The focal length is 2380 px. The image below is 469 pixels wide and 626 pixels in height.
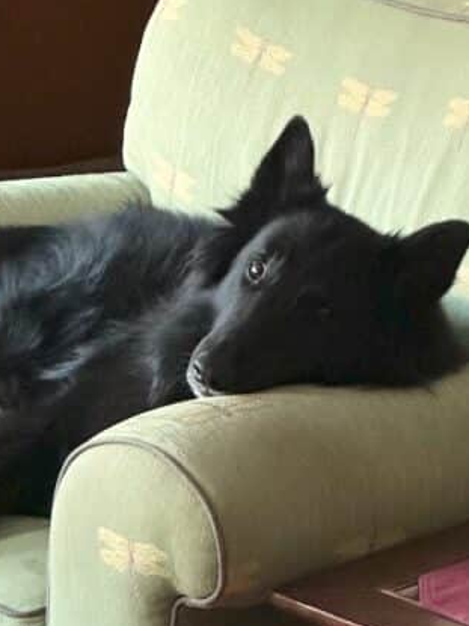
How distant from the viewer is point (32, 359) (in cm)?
261

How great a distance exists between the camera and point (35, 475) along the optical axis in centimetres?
239

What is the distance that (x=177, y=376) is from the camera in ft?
7.72

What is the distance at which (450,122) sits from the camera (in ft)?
8.31

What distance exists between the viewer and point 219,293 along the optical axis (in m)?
2.36

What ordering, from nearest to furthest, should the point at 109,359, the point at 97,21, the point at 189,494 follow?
the point at 189,494 < the point at 109,359 < the point at 97,21

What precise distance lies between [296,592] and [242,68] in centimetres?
92

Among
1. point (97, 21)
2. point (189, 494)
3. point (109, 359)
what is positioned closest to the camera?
point (189, 494)

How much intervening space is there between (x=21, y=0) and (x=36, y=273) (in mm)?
2657

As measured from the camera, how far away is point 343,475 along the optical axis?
6.84ft

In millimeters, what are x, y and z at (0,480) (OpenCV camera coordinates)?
(-232, 166, 2359)

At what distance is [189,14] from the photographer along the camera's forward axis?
2.87 meters

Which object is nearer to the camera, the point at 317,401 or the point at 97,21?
the point at 317,401

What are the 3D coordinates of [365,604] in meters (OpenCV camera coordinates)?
(0.11, 0.24, 1.97)

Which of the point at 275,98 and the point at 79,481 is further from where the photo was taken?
the point at 275,98

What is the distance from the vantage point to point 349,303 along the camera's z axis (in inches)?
88.2

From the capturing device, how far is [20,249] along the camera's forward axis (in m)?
2.70

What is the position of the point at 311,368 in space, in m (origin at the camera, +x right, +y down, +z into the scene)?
(0.07, 0.05, 2.22)

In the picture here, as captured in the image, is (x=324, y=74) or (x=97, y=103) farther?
(x=97, y=103)

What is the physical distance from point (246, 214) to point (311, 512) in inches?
16.7

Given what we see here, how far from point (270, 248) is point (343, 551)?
350 millimetres

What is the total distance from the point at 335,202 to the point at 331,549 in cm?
65

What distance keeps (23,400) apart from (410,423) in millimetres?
535
